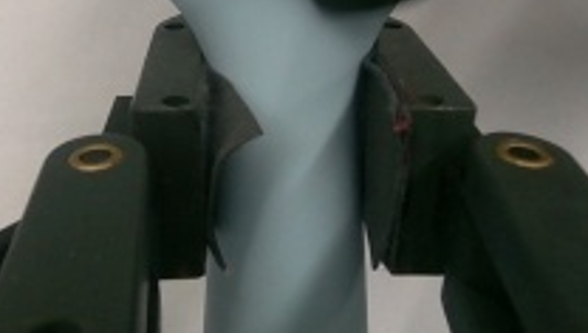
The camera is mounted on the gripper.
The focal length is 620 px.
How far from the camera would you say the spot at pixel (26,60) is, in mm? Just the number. 185
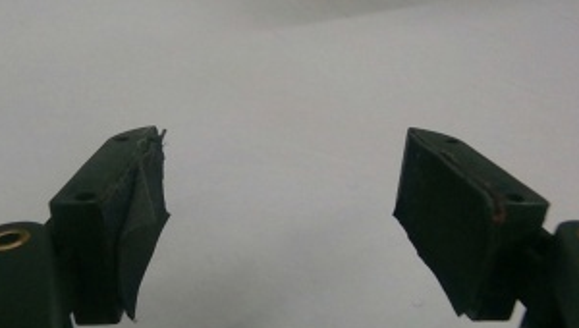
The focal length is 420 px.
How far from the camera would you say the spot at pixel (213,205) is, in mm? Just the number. 161
